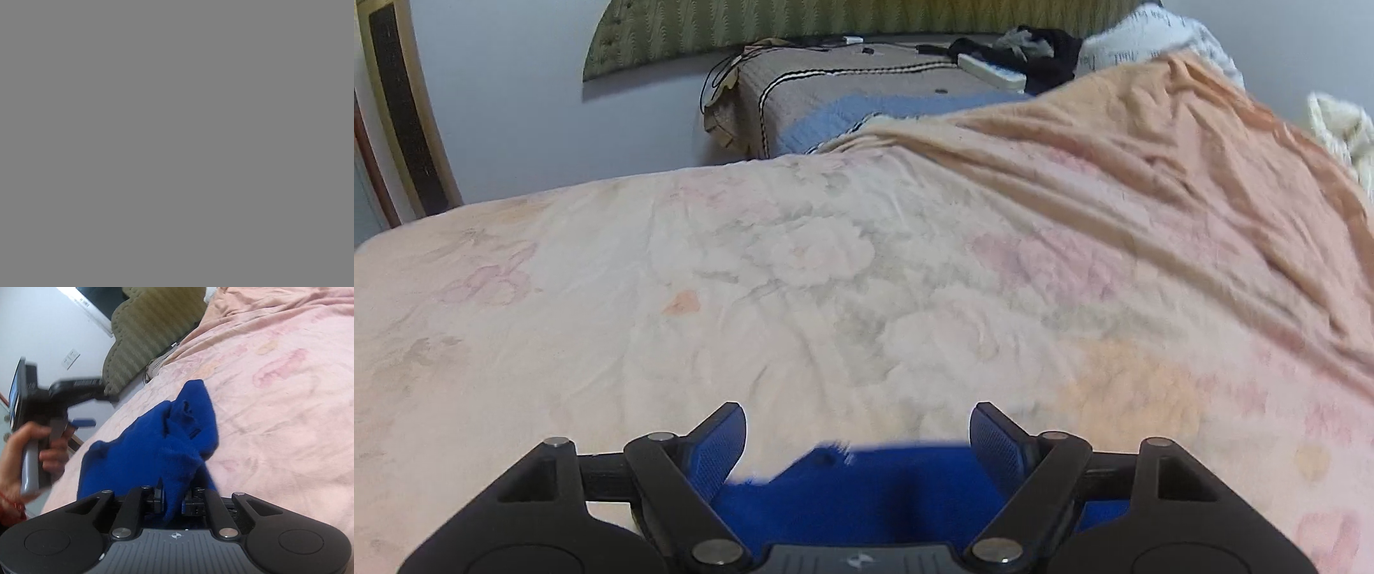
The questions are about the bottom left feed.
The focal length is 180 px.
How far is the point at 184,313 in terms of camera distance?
130.8cm

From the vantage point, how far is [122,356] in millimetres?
1346

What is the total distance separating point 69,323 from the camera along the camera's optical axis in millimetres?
1163

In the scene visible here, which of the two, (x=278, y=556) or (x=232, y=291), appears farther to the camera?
(x=232, y=291)

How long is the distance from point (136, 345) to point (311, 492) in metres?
1.508

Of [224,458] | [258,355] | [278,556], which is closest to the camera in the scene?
[278,556]

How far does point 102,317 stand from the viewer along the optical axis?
4.064 ft

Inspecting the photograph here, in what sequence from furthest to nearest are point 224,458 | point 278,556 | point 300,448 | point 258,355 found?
point 258,355 → point 224,458 → point 300,448 → point 278,556

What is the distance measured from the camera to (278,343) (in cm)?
21.6

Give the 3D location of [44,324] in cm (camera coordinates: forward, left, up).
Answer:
(108.3, 118.6, 97.3)

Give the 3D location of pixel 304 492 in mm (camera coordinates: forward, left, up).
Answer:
(86, -79, -37)

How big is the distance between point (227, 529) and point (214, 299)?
2.488 ft

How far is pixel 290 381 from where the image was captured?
16.0cm

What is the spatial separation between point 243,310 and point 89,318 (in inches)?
53.83

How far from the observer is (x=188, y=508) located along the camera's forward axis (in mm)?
93

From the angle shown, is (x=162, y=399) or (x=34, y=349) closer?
(x=162, y=399)

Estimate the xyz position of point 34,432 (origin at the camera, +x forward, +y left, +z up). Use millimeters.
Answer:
(184, 186, 0)

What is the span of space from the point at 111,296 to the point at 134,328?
44.5 cm

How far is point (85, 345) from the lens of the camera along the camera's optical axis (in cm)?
127.2

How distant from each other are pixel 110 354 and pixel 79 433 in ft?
2.541

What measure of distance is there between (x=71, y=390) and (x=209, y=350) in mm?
336

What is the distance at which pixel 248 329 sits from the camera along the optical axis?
31.9cm

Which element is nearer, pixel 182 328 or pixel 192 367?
pixel 192 367
